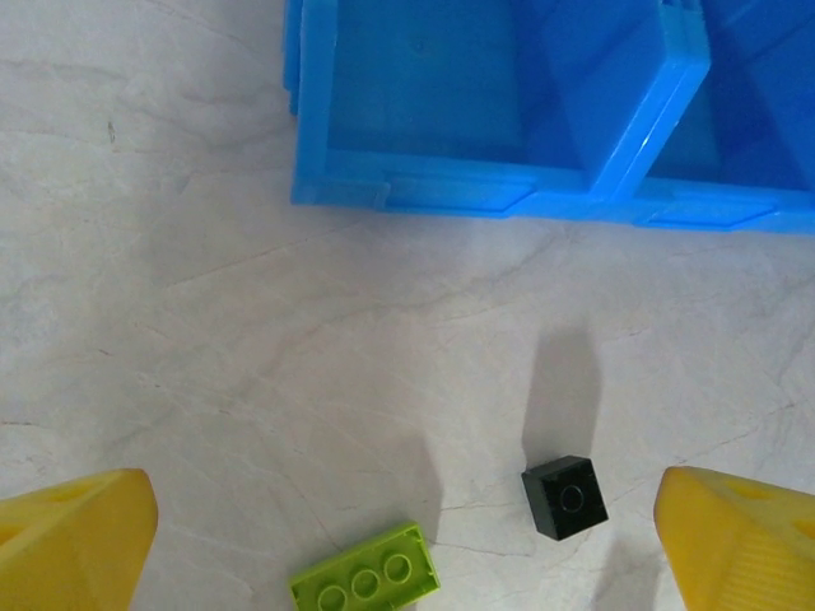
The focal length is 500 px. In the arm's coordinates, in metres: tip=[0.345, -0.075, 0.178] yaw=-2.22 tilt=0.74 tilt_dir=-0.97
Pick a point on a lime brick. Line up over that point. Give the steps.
Lime brick: pixel (366, 586)
Going straight down, the gripper lands at: (310, 456)
Gap right in the picture ≈ 0.026 m
Gap up in the picture ≈ -0.058 m
Picture right, in the arm's axes = (cos(yaw), sin(yaw)) = (cos(-2.22), sin(-2.22)) = (-0.605, -0.797)
Picture up, in the arm's axes = (-sin(yaw), cos(yaw)) = (0.797, -0.605)
Move = gap right × picture right + gap up × picture up = 0.026 × (-0.605, -0.797) + (-0.058) × (0.797, -0.605) = (-0.062, 0.014) m
Target = tip + move = (0.345, -0.075) + (-0.062, 0.014) = (0.283, -0.061) m
Distance to move = √((-0.062)² + 0.014²) = 0.064 m
Lined up to begin with (within 0.02 m)? 0.064 ≥ 0.02, so no
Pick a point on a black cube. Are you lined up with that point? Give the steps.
Black cube: pixel (564, 497)
Going straight down, the gripper lands at: (310, 456)
Gap right in the picture ≈ 0.123 m
Gap up in the picture ≈ -0.022 m
Picture right, in the arm's axes = (cos(yaw), sin(yaw)) = (cos(-2.22), sin(-2.22)) = (-0.605, -0.797)
Picture up, in the arm's axes = (-sin(yaw), cos(yaw)) = (0.797, -0.605)
Move = gap right × picture right + gap up × picture up = 0.123 × (-0.605, -0.797) + (-0.022) × (0.797, -0.605) = (-0.092, -0.085) m
Target = tip + move = (0.345, -0.075) + (-0.092, -0.085) = (0.253, -0.160) m
Distance to move = √((-0.092)² + (-0.085)²) = 0.125 m
Lined up (within 0.02 m)? 0.125 ≥ 0.02, so no
